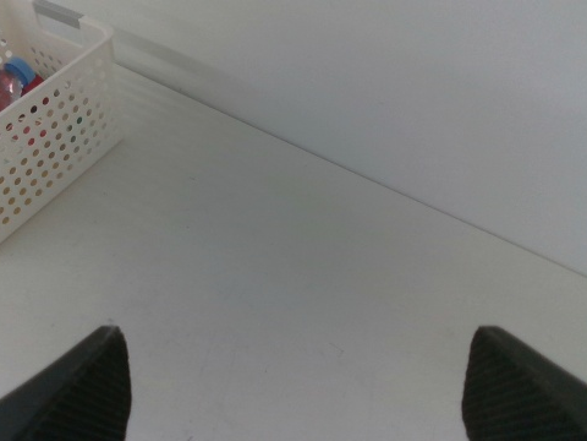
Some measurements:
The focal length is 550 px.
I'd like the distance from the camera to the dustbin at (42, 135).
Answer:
Roughly 55.7 centimetres.
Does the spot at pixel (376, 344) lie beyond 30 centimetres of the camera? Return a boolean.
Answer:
True
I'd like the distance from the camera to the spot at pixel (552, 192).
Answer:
54.3 centimetres, roughly.
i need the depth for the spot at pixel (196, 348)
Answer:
Maybe 51.2 centimetres.
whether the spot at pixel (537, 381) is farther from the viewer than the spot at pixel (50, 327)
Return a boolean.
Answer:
False
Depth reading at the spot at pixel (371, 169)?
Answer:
65.4 centimetres.
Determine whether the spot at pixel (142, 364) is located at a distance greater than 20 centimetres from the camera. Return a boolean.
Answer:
True
